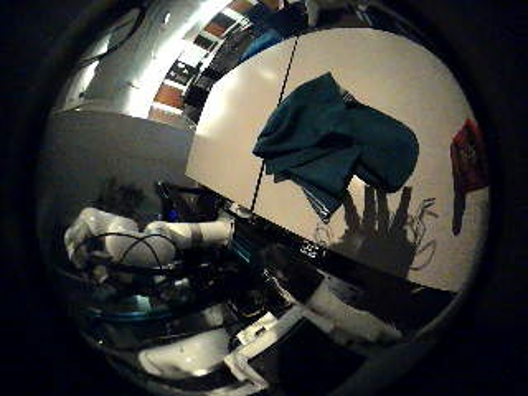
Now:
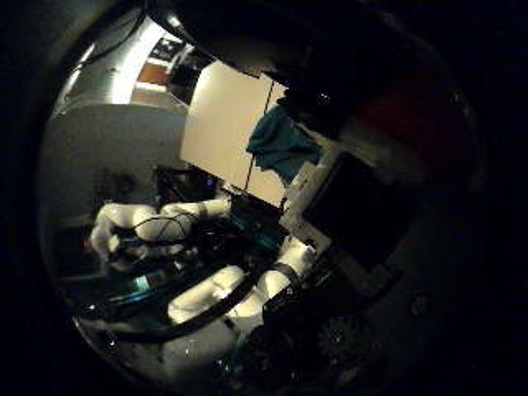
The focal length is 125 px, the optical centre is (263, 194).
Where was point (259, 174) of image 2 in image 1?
[273, 186]
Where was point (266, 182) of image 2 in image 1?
[283, 199]
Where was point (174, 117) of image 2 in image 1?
[187, 137]
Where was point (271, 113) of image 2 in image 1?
[287, 99]
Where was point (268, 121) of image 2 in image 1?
[283, 109]
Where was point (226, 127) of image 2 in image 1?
[233, 135]
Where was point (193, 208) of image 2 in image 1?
[183, 230]
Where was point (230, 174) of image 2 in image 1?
[233, 189]
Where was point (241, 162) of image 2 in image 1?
[248, 173]
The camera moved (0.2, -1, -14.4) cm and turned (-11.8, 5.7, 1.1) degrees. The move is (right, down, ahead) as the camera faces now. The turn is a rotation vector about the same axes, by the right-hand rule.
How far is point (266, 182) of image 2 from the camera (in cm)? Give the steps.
Match in image 1: (283, 199)
Lens distortion: small
Without the rotation = (283, 199) rotated by (11.8, -5.7, -1.1) degrees = (270, 173)
Parallax in y = 173 - 182 = -9 px, too small to triangulate
Estimated depth ≈ 45.5 cm
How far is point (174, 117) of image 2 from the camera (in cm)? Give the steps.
Match in image 1: (187, 137)
Lens distortion: too large to triangulate
Estimated depth ≈ 140.4 cm
